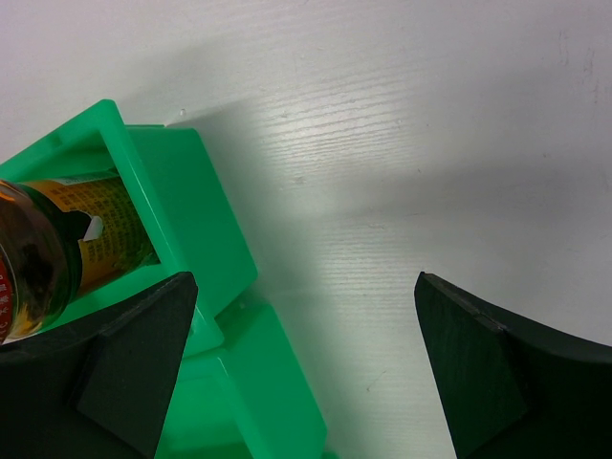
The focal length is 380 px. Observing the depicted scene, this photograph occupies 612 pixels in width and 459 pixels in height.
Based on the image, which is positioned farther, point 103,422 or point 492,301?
point 492,301

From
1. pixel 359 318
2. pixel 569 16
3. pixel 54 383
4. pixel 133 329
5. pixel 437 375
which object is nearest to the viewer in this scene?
pixel 54 383

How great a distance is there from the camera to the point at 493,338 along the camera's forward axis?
0.09m

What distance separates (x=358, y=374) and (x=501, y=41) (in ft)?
0.67

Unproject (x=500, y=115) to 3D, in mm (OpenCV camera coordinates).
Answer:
(97, -55, 183)

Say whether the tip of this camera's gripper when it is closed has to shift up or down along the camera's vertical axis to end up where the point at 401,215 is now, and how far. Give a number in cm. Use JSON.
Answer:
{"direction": "up", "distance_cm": 2.8}

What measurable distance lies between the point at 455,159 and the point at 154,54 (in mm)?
185

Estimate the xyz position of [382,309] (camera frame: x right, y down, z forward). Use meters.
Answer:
(0.048, 0.049, 0.227)

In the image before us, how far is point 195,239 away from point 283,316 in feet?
0.29

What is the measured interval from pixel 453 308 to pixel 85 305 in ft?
0.88

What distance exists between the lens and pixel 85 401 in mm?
76

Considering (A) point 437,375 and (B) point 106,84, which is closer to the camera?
(A) point 437,375

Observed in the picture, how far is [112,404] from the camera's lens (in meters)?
0.09

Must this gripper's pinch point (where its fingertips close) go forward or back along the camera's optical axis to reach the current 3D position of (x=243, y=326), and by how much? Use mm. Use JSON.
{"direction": "forward", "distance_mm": 66}

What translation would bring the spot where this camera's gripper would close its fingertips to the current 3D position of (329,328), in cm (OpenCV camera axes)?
(1.7, 4.3, 9.2)

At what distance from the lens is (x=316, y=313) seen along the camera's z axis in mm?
241

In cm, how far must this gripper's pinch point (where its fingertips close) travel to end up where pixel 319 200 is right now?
8.1

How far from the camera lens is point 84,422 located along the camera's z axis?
0.249 ft

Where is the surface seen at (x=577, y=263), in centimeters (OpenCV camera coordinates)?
(14.0, 1.8, 19.0)

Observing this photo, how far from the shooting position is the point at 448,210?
20.2 centimetres

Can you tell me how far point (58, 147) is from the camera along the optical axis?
168 mm

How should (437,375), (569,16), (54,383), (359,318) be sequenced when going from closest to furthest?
(54,383) → (437,375) → (569,16) → (359,318)

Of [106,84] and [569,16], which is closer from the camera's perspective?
[569,16]

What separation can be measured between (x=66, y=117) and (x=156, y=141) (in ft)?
0.38

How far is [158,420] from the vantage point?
112mm

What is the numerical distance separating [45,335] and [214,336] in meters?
0.10

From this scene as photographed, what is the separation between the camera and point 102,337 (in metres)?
0.08
